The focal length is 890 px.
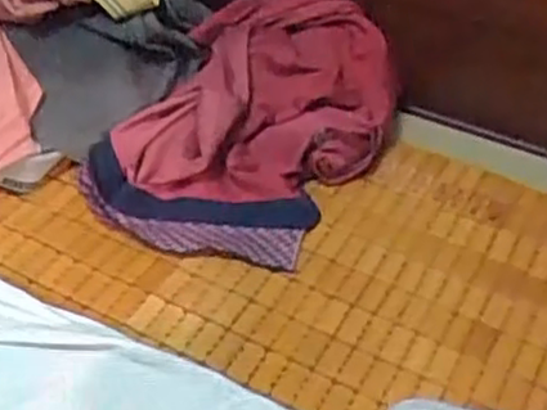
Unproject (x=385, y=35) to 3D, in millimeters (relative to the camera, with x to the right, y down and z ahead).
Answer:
(104, -158, 823)

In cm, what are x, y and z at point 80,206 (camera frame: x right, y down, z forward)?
(-15.5, 0.1, 71.5)

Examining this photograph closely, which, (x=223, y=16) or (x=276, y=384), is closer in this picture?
(x=276, y=384)

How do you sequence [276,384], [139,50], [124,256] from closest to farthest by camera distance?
[276,384]
[124,256]
[139,50]

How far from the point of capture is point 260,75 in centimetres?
75.5

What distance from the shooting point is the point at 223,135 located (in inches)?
28.52

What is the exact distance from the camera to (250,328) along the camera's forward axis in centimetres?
63.5

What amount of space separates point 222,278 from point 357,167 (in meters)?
0.165

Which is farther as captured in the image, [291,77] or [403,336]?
[291,77]

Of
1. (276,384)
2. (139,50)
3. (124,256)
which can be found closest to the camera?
(276,384)

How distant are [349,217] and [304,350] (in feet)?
0.469

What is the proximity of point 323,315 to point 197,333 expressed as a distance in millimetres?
91

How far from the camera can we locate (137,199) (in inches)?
27.84

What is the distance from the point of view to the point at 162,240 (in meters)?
0.695

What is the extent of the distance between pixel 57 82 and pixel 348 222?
266 mm

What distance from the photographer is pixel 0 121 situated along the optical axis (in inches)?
27.73

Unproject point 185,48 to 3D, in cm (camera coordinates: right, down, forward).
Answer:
(-7.7, -13.8, 77.2)

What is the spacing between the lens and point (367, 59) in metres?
0.786

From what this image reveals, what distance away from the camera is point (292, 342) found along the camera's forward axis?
0.627m

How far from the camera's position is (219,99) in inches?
28.39

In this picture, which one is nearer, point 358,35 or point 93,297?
point 93,297

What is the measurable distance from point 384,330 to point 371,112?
0.213 m

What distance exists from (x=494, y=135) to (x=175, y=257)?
0.332 m
